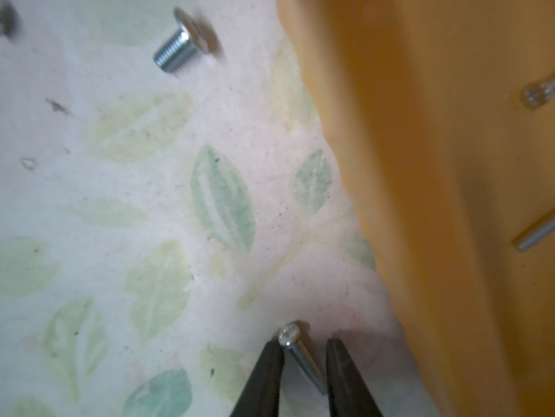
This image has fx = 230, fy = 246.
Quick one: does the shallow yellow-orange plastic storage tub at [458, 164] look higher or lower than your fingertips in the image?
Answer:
Higher
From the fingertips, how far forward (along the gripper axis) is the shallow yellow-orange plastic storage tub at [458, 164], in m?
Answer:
Around 0.031 m
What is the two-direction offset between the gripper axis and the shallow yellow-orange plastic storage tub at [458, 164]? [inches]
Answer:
2.5 in right / 2.5 in up
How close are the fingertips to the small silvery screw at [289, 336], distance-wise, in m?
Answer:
Around 0.007 m
